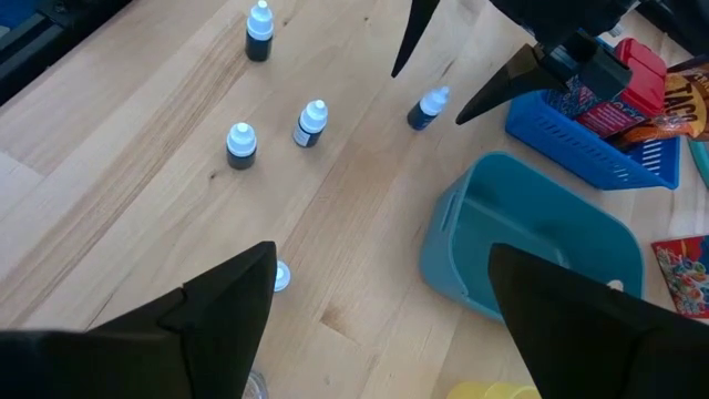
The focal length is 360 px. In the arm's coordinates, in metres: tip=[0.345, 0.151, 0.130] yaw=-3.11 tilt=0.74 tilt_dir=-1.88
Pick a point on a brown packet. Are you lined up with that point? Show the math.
Brown packet: pixel (682, 120)
Going straight down, the gripper lands at: (304, 293)
Gap right in the picture ≈ 0.308 m
Gap up in the picture ≈ 0.145 m
Picture right, in the arm's axes = (cos(yaw), sin(yaw)) = (cos(-3.11), sin(-3.11)) = (-1.000, -0.032)
Picture up, in the arm's axes = (-sin(yaw), cos(yaw)) = (0.032, -1.000)
Move = gap right × picture right + gap up × picture up = 0.308 × (-1.000, -0.032) + 0.145 × (0.032, -1.000) = (-0.303, -0.155) m
New position = tip + move = (0.345, 0.151) + (-0.303, -0.155) = (0.042, -0.004) m
Length of the move = √((-0.303)² + (-0.155)²) = 0.340 m
Lined up (within 0.02 m)? 0.340 ≥ 0.02, so no
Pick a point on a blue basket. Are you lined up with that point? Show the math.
Blue basket: pixel (537, 126)
Going straight down, the gripper lands at: (304, 293)
Gap right in the picture ≈ 0.187 m
Gap up in the picture ≈ 0.139 m
Picture right, in the arm's axes = (cos(yaw), sin(yaw)) = (cos(-3.11), sin(-3.11)) = (-1.000, -0.032)
Picture up, in the arm's axes = (-sin(yaw), cos(yaw)) = (0.032, -1.000)
Move = gap right × picture right + gap up × picture up = 0.187 × (-1.000, -0.032) + 0.139 × (0.032, -1.000) = (-0.183, -0.145) m
New position = tip + move = (0.345, 0.151) + (-0.183, -0.145) = (0.162, 0.006) m
Length of the move = √((-0.183)² + (-0.145)²) = 0.233 m
Lined up (within 0.02 m)? 0.233 ≥ 0.02, so no
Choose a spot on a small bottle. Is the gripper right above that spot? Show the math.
Small bottle: pixel (429, 106)
Going straight down, the gripper lands at: (304, 293)
Gap right in the picture ≈ 0.085 m
Gap up in the picture ≈ 0.139 m
Picture right, in the arm's axes = (cos(yaw), sin(yaw)) = (cos(-3.11), sin(-3.11)) = (-1.000, -0.032)
Picture up, in the arm's axes = (-sin(yaw), cos(yaw)) = (0.032, -1.000)
Move = gap right × picture right + gap up × picture up = 0.085 × (-1.000, -0.032) + 0.139 × (0.032, -1.000) = (-0.081, -0.142) m
New position = tip + move = (0.345, 0.151) + (-0.081, -0.142) = (0.264, 0.009) m
Length of the move = √((-0.081)² + (-0.142)²) = 0.163 m
Lined up (within 0.02 m)? 0.163 ≥ 0.02, so no
